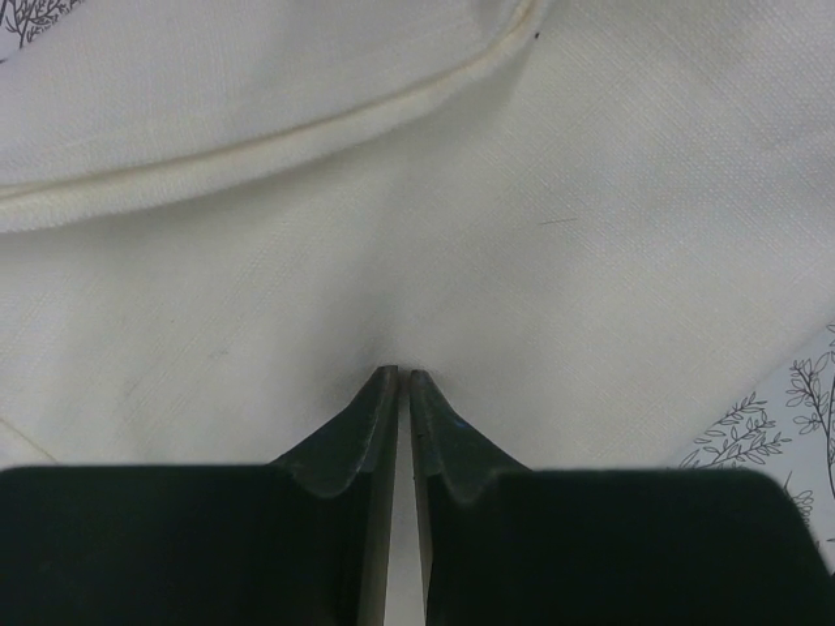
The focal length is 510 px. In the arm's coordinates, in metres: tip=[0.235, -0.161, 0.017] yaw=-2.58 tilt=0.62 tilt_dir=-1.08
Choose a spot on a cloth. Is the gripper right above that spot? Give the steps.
Cloth: pixel (572, 221)
Spot straight below the gripper: (402, 379)
Offset right in the picture: about 0.045 m
Offset up in the picture: about 0.046 m
Picture right, in the arm's axes = (cos(yaw), sin(yaw)) = (cos(-2.58), sin(-2.58)) = (-0.846, -0.533)
Picture up, in the arm's axes = (-sin(yaw), cos(yaw)) = (0.533, -0.846)
Move = offset right * picture right + offset up * picture up = 0.045 * (-0.846, -0.533) + 0.046 * (0.533, -0.846) = (-0.014, -0.063) m
Goal = tip + move = (0.235, -0.161) + (-0.014, -0.063) = (0.221, -0.224) m
Length of the move = sqrt((-0.014)^2 + (-0.063)^2) = 0.065 m
Lined up (within 0.02 m)? 0.065 >= 0.02, so no
